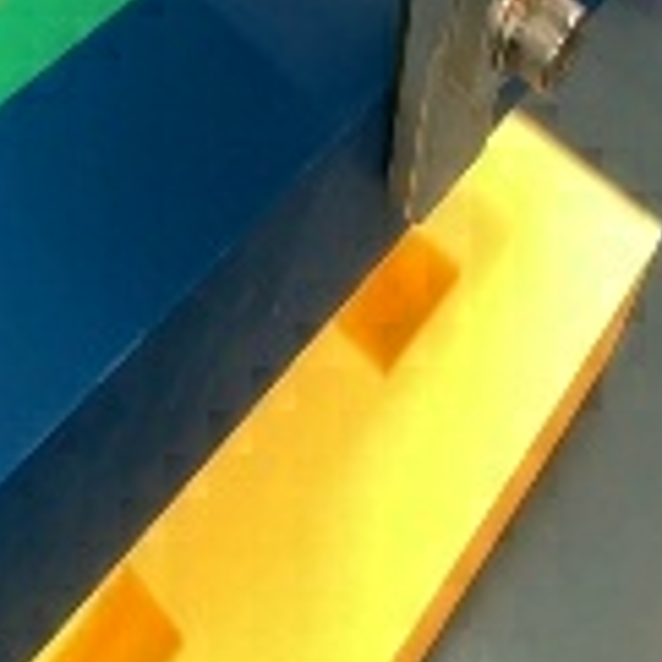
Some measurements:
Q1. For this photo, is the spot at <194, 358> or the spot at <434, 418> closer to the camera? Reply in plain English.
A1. When the spot at <194, 358> and the spot at <434, 418> are compared by distance to the camera, the closer is the spot at <194, 358>.

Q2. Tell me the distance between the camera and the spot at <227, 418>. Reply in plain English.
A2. The range from the camera to the spot at <227, 418> is 13.3cm.

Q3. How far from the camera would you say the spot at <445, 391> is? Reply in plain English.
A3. As far as I can tell, the spot at <445, 391> is 22.0cm from the camera.

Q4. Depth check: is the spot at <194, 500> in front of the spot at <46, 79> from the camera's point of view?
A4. nope

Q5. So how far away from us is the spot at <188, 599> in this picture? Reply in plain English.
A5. The distance between the lens and the spot at <188, 599> is 19.5cm.

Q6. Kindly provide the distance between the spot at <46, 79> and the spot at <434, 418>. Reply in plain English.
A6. The distance from the spot at <46, 79> to the spot at <434, 418> is 12.6cm.

